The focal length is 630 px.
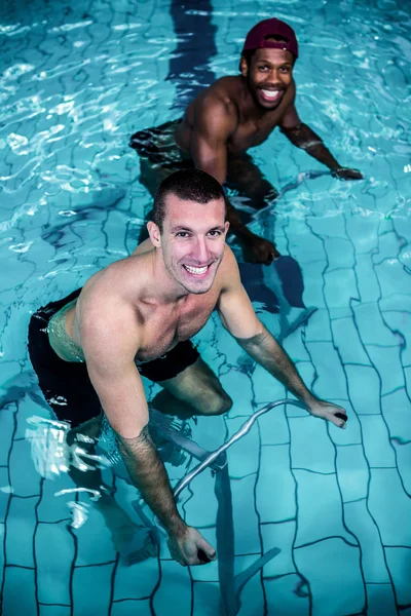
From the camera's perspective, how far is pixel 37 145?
4.83 meters

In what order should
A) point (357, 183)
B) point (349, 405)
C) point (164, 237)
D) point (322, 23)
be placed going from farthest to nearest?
point (322, 23)
point (357, 183)
point (349, 405)
point (164, 237)

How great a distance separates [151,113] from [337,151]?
1.53m

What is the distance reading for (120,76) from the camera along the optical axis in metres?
5.51

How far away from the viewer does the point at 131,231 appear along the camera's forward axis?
13.6 ft

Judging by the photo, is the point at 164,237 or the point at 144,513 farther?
the point at 144,513

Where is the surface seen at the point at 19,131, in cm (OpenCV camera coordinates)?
(-146, -138, 496)

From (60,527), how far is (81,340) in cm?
99

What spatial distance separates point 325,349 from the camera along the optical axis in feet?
11.6

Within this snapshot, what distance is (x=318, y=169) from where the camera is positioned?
4.69 meters

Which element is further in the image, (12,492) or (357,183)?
(357,183)

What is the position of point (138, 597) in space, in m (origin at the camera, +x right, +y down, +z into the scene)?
(-0.27, 1.18, 2.58)

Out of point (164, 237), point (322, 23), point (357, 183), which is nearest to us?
point (164, 237)

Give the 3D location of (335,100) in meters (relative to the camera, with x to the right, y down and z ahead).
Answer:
(1.07, -1.71, 5.20)

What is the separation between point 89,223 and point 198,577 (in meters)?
2.41

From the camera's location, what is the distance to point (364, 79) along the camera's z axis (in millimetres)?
5473

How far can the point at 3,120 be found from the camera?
16.6 ft

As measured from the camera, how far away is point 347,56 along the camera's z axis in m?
5.78

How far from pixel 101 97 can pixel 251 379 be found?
9.97 feet

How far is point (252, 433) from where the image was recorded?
319 cm

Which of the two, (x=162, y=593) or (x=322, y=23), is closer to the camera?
(x=162, y=593)

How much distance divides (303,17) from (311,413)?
503 centimetres

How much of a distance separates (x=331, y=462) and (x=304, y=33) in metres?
4.59
